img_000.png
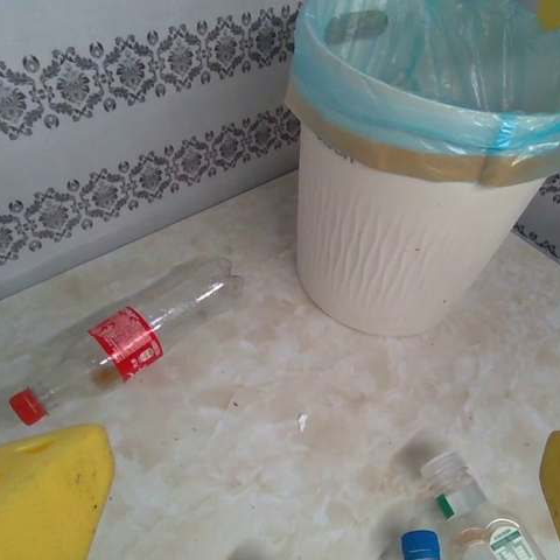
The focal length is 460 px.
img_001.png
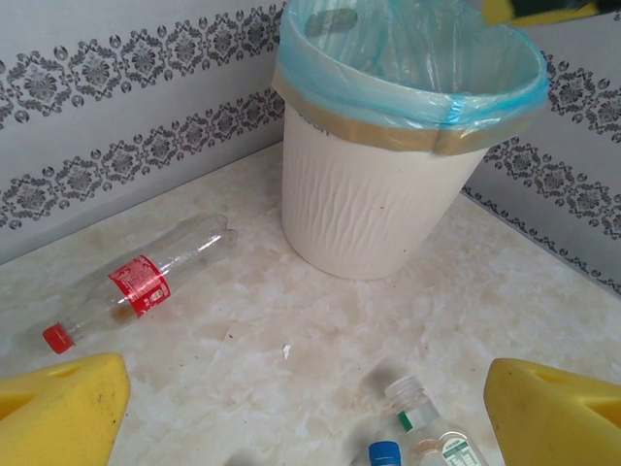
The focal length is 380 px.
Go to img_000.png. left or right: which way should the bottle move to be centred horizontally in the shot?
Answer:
Right.
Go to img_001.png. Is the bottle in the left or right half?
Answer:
Left.
